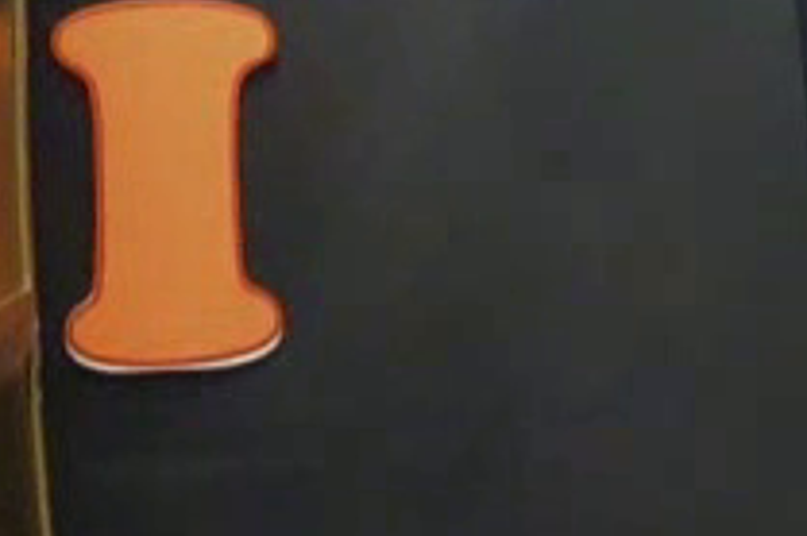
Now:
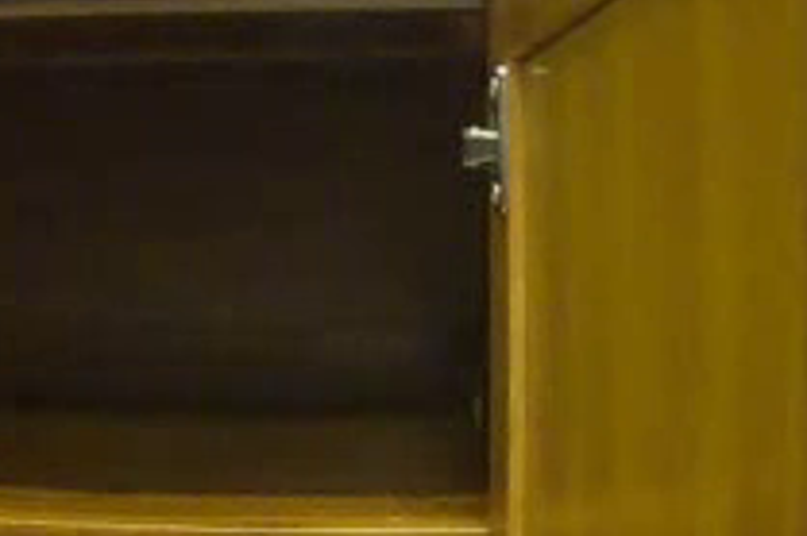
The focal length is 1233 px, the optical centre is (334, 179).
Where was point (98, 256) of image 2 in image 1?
out of view
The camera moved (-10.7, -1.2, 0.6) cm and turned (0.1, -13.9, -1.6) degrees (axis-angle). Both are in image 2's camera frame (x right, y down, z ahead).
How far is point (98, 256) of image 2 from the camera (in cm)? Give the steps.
In image 1: out of view, so can't triangulate
Depth by eye ≈ 79.5 cm
